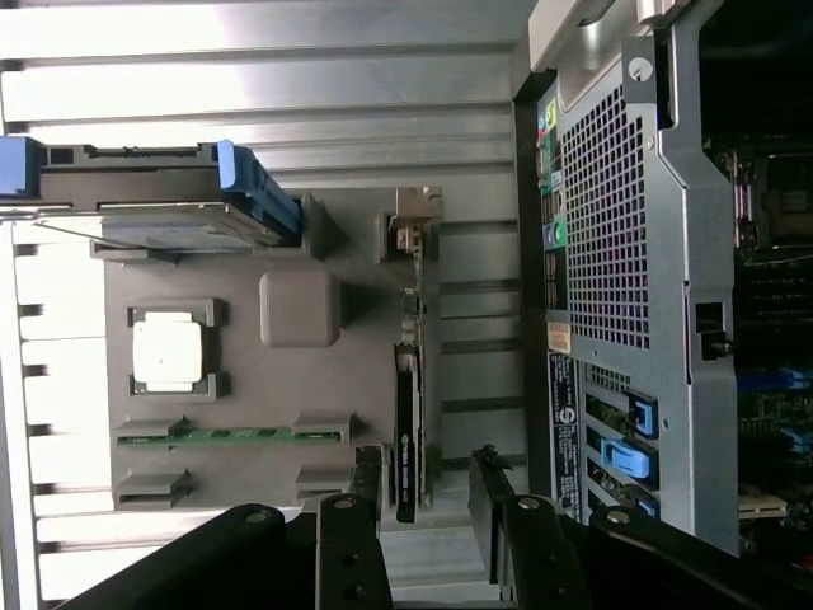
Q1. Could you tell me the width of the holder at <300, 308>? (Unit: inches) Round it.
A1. Roughly 1 inch.

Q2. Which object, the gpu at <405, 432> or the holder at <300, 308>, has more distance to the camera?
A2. The gpu.

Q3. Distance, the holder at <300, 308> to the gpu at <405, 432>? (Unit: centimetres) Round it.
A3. Roughly 10 centimetres.

